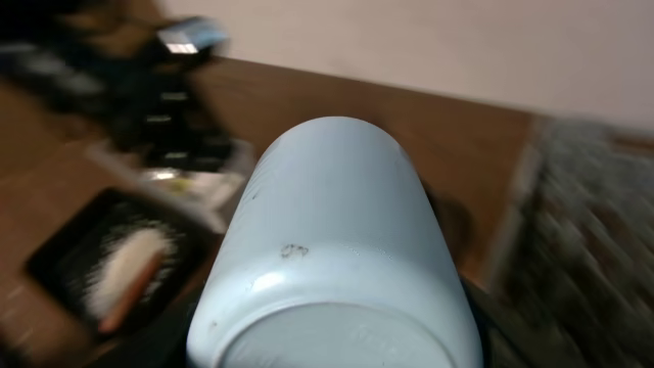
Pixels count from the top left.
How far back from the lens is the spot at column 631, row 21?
Approximately 40.8 centimetres.
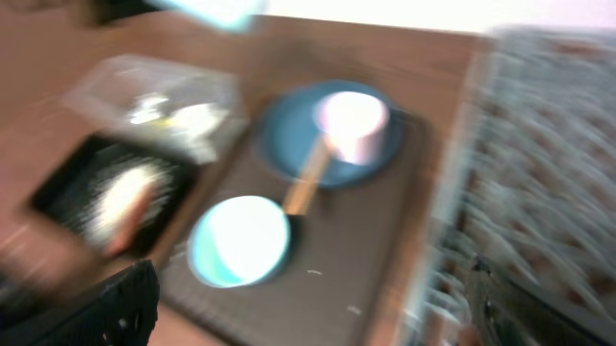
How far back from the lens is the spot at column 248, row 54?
Approximately 70.6 centimetres.
